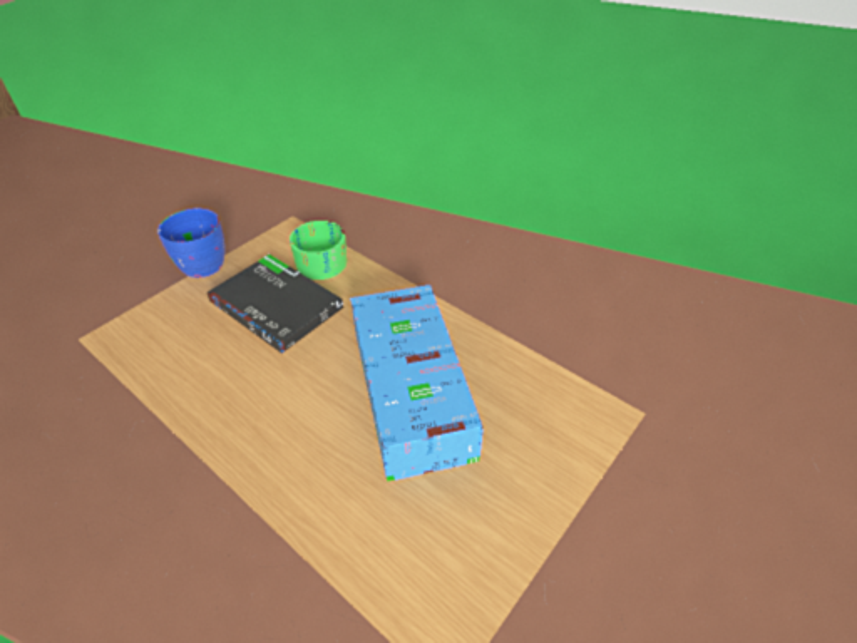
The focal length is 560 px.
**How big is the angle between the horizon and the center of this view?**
45 degrees

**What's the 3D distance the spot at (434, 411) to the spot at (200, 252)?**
33.5 cm

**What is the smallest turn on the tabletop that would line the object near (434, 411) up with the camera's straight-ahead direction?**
14 degrees

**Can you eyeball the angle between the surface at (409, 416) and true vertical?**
90 degrees

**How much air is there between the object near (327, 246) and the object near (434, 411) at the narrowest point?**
9.5 cm

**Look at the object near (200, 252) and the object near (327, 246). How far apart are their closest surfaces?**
7.6 cm

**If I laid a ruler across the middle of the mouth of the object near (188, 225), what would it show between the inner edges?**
6.2 cm

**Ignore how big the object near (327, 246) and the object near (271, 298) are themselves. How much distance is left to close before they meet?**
0.7 cm

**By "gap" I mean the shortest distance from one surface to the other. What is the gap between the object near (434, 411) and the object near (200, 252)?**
18.8 cm

